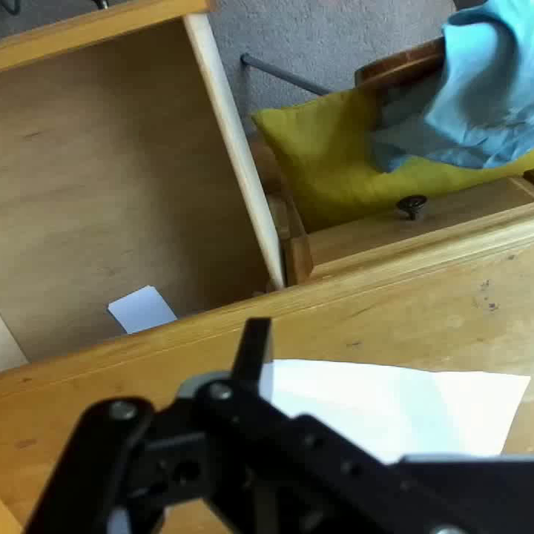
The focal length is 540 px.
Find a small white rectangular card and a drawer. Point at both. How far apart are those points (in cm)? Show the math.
Small white rectangular card: at (143, 309), depth: about 63.6 cm
Drawer: at (64, 179), depth: about 56.2 cm
Difference across the image: about 15.1 cm
Depth difference = 63.6 - 56.2 = 7.4 cm
Distance = sqrt(difference across the image^2 + depth difference^2) = sqrt(15.1^2 + 7.4^2) = 16.8 cm
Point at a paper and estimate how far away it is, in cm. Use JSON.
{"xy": [410, 404], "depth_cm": 53.5}
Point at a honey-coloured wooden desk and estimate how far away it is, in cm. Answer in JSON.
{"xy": [480, 331], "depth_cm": 51.0}
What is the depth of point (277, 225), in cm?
64.2
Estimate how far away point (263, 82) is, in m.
1.08
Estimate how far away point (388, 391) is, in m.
0.52
